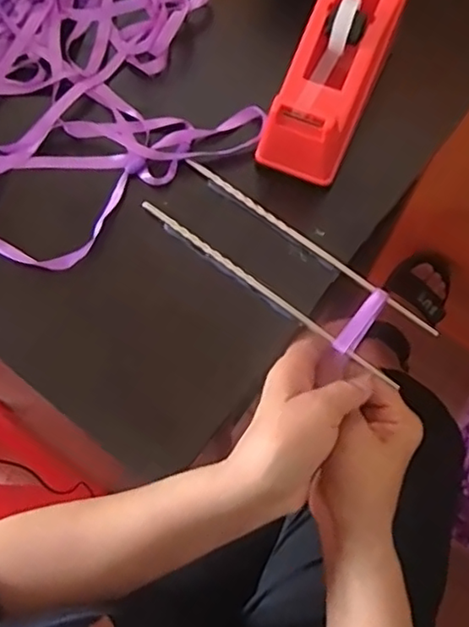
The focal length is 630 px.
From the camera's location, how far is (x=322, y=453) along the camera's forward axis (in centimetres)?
38.3

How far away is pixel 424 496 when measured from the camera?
62.1 centimetres

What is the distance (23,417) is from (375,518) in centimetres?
91.3

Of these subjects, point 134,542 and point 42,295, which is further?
point 42,295

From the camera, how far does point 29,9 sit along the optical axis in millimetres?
514

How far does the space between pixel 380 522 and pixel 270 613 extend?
18.3 centimetres

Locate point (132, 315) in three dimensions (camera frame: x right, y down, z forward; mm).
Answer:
(-72, 1, 440)

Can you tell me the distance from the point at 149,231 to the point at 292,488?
0.210m

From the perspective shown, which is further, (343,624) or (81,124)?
(81,124)

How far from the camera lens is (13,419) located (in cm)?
116.4

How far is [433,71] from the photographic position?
58.9 cm

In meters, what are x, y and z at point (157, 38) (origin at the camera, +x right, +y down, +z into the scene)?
(-0.061, -0.217, 0.492)

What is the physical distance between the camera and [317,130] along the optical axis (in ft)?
1.371

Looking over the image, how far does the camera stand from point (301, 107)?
1.372 feet

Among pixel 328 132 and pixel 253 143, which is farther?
pixel 253 143

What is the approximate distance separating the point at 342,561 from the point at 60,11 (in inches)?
18.85

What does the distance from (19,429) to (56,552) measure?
2.721ft

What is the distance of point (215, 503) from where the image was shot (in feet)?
1.236

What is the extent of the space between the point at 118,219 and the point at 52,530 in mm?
222

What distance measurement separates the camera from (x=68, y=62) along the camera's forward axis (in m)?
0.512

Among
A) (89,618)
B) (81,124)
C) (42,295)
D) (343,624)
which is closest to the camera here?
(89,618)

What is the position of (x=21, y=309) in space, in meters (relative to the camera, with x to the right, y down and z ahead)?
(-0.152, -0.003, 0.443)

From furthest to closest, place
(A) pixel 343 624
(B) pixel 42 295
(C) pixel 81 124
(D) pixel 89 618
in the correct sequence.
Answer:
(C) pixel 81 124 > (B) pixel 42 295 > (A) pixel 343 624 > (D) pixel 89 618
